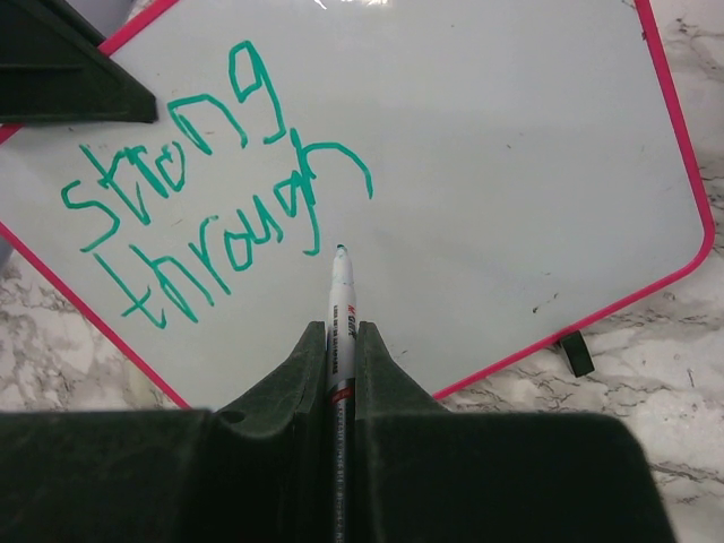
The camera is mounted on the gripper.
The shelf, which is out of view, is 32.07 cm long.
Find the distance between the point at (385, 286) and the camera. 28.1cm
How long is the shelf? The shelf is 32.07 cm long.
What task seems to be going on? Writing on a whiteboard
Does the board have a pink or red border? Yes, it does.
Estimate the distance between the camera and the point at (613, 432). 3.5cm
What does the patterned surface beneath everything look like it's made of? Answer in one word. Marble
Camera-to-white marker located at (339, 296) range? 15.0cm
